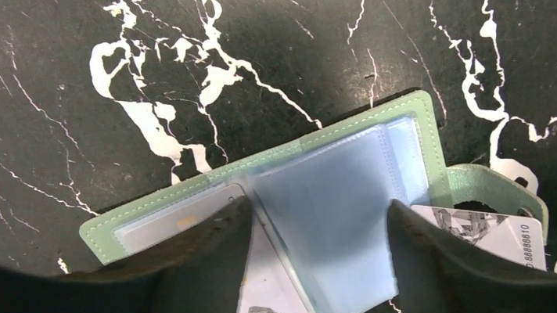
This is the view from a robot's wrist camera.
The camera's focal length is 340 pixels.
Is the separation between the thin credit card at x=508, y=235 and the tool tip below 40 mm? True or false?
False
